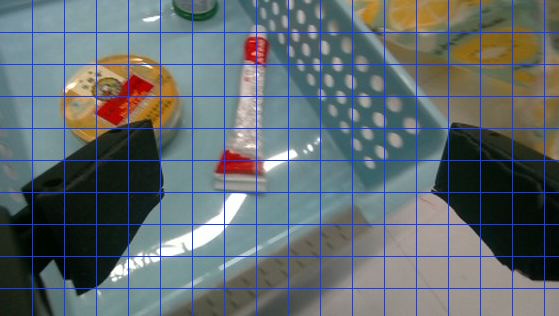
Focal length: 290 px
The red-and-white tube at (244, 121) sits 7.6 inches from the camera.
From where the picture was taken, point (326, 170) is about 8.1 inches away.
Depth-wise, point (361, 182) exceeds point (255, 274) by 4.1 inches.
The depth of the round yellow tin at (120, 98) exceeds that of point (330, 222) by 2.8 inches.
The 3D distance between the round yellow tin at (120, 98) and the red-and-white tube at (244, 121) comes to 3.2 inches.
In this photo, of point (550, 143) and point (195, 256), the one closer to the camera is point (195, 256).
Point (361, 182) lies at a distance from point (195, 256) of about 4.8 inches.
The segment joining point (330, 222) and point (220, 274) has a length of 3.7 inches.
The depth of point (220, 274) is 6.8 inches.
